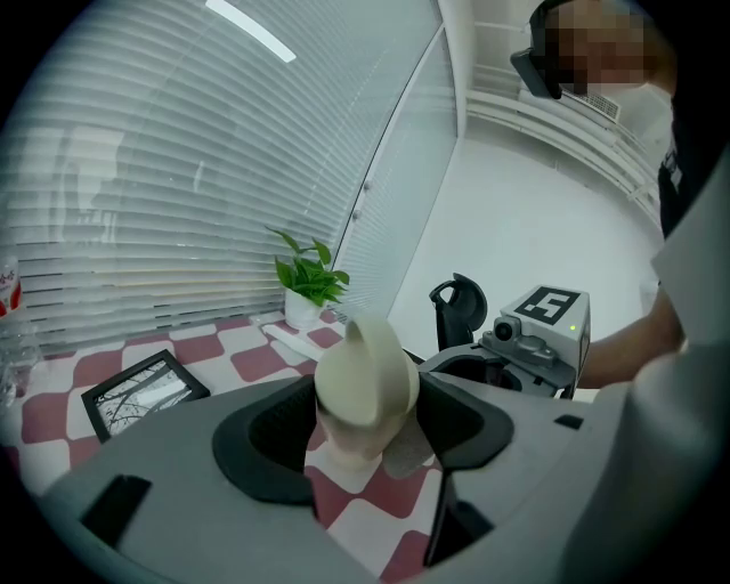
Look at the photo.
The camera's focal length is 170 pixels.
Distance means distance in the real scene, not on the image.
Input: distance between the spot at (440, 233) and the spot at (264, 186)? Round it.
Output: 151 cm
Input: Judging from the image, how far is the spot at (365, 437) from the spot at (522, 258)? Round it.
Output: 183 cm
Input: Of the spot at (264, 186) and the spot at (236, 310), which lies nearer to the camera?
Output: the spot at (264, 186)
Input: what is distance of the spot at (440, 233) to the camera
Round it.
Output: 147 cm
